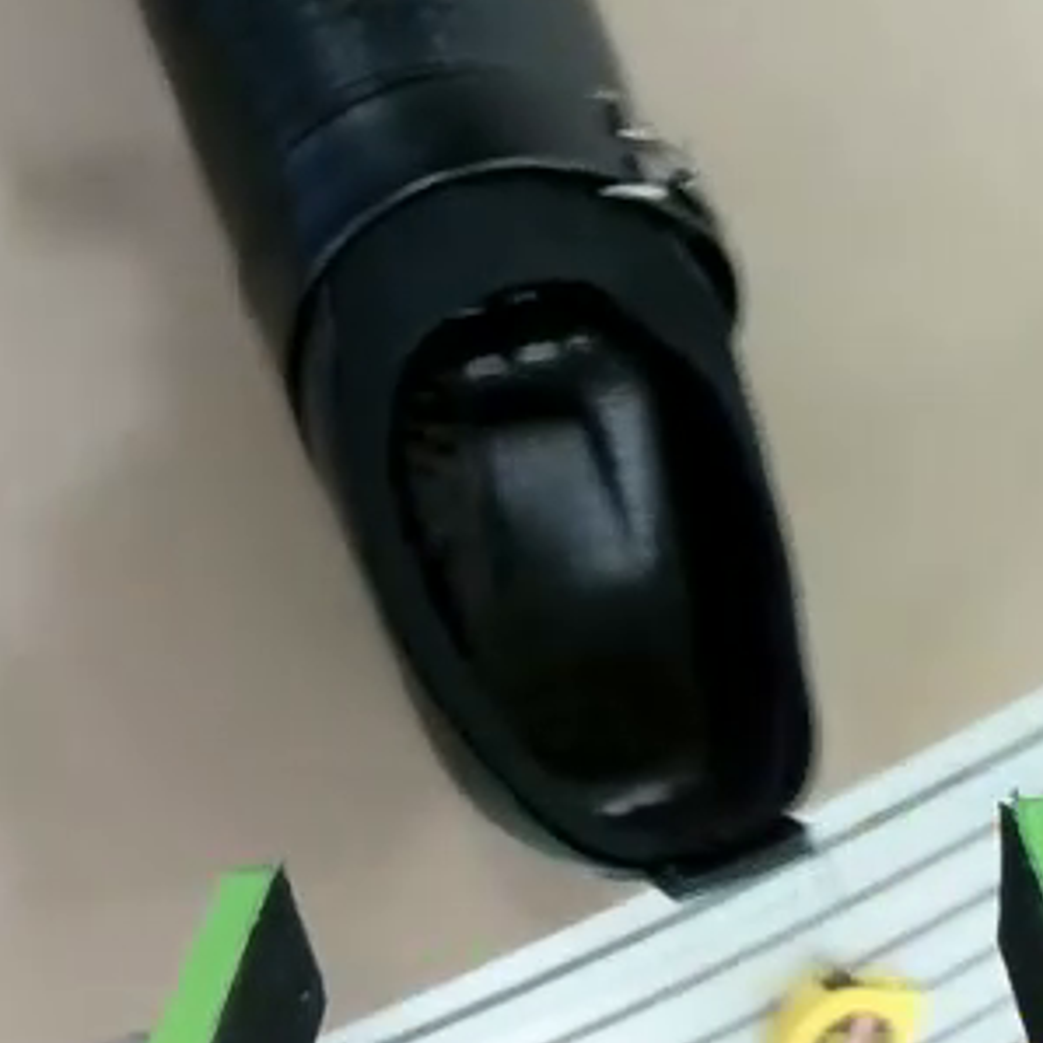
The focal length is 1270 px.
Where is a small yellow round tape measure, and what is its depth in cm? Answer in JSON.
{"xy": [841, 1037], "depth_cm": 47.8}
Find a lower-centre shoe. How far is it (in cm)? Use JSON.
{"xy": [481, 267], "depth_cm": 17.1}
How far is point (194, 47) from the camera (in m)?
0.198
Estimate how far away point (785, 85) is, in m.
0.285
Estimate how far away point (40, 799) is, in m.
0.255
